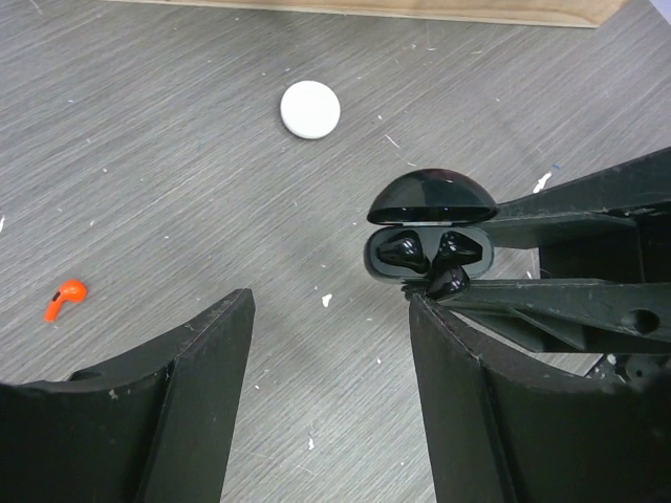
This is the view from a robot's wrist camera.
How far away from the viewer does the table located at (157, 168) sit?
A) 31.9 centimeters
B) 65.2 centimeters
A) 31.9 centimeters
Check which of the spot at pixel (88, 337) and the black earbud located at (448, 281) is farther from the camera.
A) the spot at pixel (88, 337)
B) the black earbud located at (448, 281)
A) the spot at pixel (88, 337)
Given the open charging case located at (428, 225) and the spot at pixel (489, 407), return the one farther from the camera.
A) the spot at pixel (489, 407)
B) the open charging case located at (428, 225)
B) the open charging case located at (428, 225)
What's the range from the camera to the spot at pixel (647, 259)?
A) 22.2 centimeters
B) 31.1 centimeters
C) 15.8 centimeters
C) 15.8 centimeters
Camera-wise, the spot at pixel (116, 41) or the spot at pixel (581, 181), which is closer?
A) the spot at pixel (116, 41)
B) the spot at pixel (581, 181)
B) the spot at pixel (581, 181)
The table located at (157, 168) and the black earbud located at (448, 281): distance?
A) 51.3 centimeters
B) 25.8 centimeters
B) 25.8 centimeters
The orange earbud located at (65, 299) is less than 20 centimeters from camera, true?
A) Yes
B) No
B) No
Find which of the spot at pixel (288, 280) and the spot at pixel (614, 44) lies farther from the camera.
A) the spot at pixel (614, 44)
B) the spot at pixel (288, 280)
A) the spot at pixel (614, 44)
